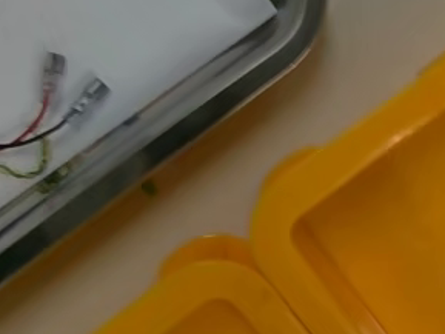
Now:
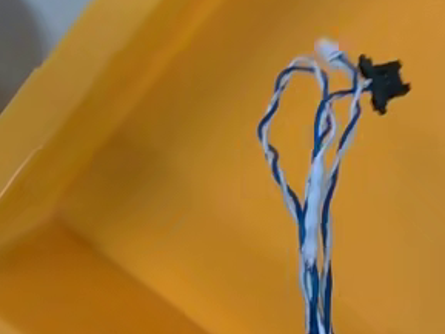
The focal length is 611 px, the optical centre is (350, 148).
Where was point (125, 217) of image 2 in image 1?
[351, 215]
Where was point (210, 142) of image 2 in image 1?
[442, 163]
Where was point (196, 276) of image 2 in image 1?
[395, 279]
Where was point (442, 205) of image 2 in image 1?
out of view
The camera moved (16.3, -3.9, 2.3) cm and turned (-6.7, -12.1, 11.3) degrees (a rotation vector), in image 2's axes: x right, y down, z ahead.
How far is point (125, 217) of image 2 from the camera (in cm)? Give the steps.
In image 1: (351, 215)
Lens distortion: small
Corrected for the turn = (351, 215) rotated by (6.7, 12.1, -11.3) degrees = (487, 130)
Parallax in x = 487 − 125 = 362 px
Pixels from centre = 487 − 350 = 137 px
Depth = (focal length × move right − pixels from centre × move ahead) / parallax = (611 × 16.3 − 137 × 2.3) / 362 = (9959.3 − 315.1) / 362 = 9644.2 / 362 = 26.6 cm
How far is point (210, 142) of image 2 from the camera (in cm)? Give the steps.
In image 1: (442, 163)
Lens distortion: small
Corrected for the turn = (442, 163) rotated by (6.7, 12.1, -11.3) degrees = (575, 58)
Parallax in x = 575 − 210 = 365 px
Pixels from centre = 575 − 350 = 225 px
Depth = (focal length × move right − pixels from centre × move ahead) / parallax = (611 × 16.3 − 225 × 2.3) / 365 = (9959.3 − 517.5) / 365 = 9441.8 / 365 = 25.9 cm
